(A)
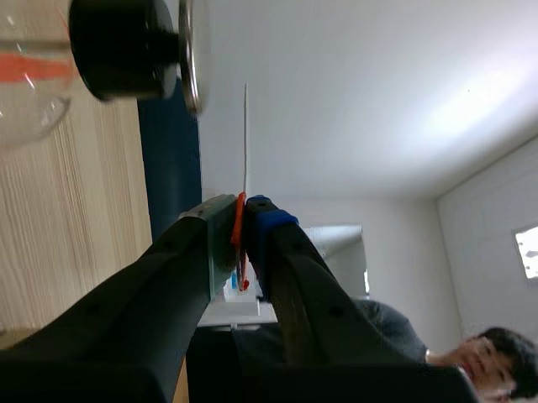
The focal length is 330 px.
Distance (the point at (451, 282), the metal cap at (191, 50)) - 9.9 ft.
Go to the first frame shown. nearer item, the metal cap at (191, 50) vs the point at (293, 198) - The metal cap at (191, 50).
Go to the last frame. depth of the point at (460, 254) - 8.3 ft.
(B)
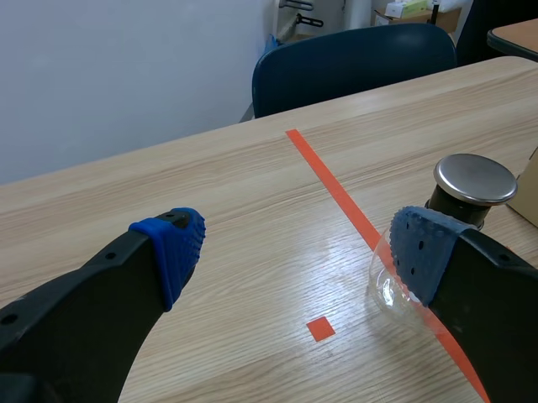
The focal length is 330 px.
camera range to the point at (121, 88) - 2.9 ft.
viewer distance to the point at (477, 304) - 0.3 ft.
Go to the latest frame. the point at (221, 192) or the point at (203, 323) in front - The point at (203, 323).
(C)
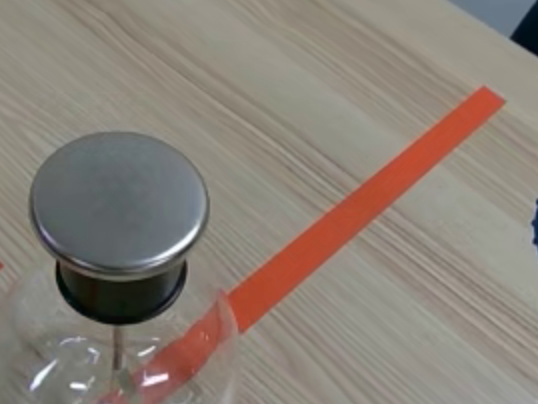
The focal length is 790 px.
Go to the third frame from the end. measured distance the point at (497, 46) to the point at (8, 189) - 5.1 ft.
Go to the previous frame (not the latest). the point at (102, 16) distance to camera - 2.6 ft.
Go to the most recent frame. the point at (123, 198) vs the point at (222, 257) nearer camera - The point at (123, 198).
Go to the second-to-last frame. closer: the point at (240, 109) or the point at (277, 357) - The point at (277, 357).
